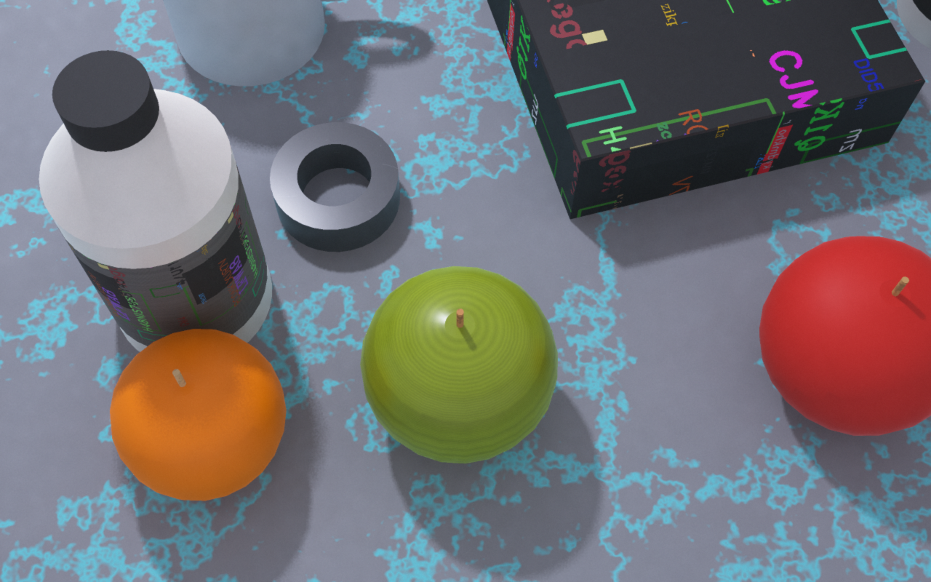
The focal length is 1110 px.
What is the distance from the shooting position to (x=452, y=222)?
0.491m

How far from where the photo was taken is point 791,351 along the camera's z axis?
0.409 meters

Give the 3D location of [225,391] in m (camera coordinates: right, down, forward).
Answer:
(-0.085, 0.036, 0.392)

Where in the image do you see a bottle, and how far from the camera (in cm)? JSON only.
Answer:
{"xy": [153, 204], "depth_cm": 36.5}

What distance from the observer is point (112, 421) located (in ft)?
1.316

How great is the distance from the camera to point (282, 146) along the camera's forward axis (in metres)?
0.485

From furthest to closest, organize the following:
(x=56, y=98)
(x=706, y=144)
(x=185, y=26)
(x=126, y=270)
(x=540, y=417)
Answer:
(x=185, y=26) > (x=706, y=144) > (x=540, y=417) > (x=126, y=270) > (x=56, y=98)

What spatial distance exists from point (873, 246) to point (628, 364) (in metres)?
0.107

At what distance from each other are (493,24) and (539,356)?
210mm

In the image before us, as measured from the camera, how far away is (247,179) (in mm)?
500

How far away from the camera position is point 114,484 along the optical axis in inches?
17.10

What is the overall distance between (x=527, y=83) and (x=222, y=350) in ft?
0.640

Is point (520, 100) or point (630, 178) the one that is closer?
point (630, 178)

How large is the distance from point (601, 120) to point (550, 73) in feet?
0.103

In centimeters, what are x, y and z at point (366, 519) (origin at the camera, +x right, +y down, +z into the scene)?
(-3.8, 8.8, 42.9)

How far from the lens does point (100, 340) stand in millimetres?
463

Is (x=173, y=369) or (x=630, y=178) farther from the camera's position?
(x=630, y=178)

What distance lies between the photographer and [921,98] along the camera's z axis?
20.66 inches
